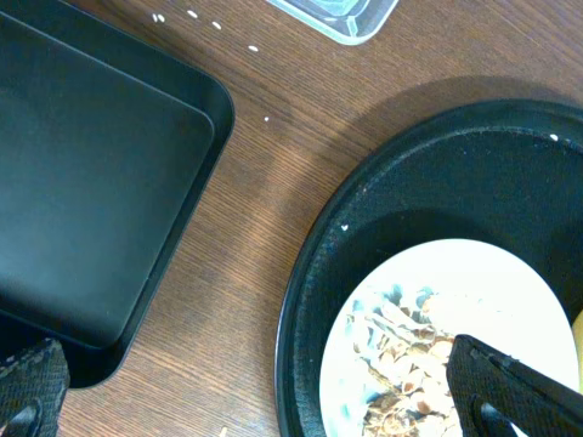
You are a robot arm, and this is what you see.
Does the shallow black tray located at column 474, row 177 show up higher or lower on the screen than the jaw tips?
higher

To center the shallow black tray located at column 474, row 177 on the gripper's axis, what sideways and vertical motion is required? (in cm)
right 15.7 and down 2.7

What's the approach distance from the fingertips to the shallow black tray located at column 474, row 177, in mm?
203

